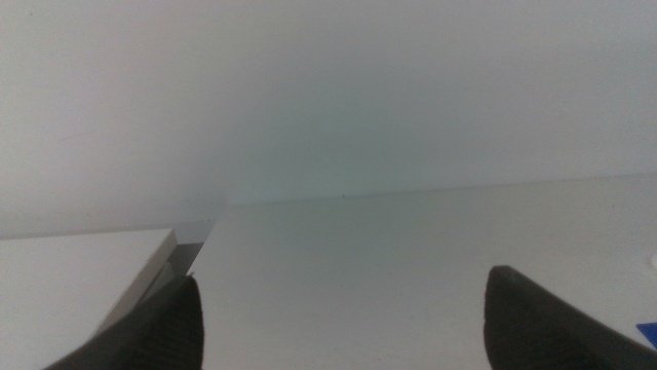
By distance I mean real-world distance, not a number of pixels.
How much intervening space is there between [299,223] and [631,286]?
14.48 inches

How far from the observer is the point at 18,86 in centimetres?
61.0

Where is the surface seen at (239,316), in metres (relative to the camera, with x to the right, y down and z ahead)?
(-0.089, 0.121, 0.439)

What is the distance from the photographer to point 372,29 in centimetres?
57.0

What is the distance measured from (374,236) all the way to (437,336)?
18.3 cm

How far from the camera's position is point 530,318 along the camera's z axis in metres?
0.095

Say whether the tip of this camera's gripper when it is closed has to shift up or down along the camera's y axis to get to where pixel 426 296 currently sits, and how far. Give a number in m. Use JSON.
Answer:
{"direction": "down", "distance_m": 0.074}

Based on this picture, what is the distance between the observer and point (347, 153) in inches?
25.06

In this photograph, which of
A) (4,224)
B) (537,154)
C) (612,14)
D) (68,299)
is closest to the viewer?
(68,299)

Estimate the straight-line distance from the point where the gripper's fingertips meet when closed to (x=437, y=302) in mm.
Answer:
331

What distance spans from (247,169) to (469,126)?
0.307m

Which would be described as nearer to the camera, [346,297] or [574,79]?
[346,297]

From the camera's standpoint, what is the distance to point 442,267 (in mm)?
478

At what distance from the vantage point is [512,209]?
57.7cm

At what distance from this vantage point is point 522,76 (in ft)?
1.924

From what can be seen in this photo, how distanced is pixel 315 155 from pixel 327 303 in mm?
250

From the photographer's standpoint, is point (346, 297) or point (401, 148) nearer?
point (346, 297)

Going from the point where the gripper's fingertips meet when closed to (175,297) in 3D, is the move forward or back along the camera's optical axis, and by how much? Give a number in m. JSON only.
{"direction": "back", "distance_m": 0.017}

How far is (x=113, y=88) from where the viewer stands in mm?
609

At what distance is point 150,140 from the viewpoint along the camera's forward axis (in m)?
0.638

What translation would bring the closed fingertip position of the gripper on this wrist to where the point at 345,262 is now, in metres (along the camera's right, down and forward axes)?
(0.009, 0.054, 0.388)

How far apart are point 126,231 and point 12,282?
140 millimetres

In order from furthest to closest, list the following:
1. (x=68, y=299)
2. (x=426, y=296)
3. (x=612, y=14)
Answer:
1. (x=612, y=14)
2. (x=68, y=299)
3. (x=426, y=296)

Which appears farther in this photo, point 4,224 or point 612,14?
point 4,224

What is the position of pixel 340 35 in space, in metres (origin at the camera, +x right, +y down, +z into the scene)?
(0.008, -0.187, 0.574)

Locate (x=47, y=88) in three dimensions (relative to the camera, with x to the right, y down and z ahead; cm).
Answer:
(-37.4, -12.9, 61.1)

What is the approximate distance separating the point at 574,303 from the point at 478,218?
17.6cm
